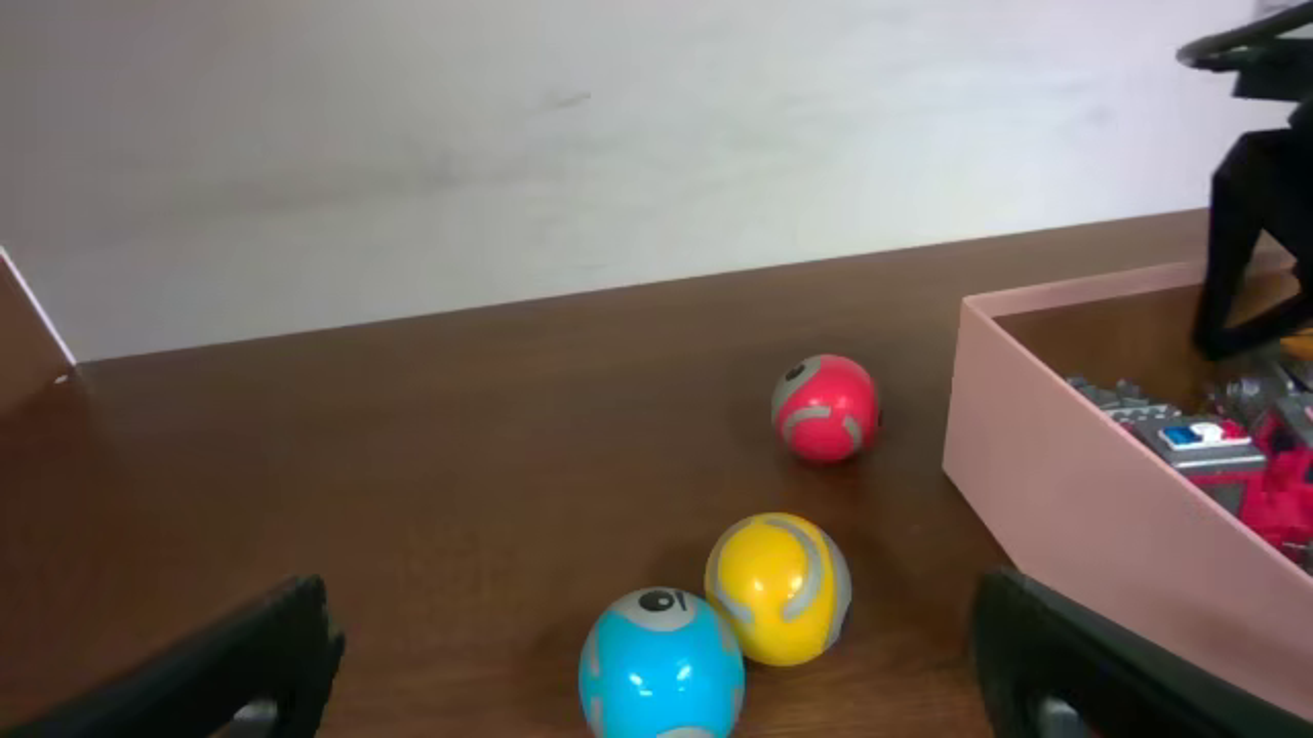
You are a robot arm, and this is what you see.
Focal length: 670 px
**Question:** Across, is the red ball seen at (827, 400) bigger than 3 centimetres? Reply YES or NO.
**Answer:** YES

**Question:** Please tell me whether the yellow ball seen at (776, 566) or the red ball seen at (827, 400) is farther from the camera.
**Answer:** red ball

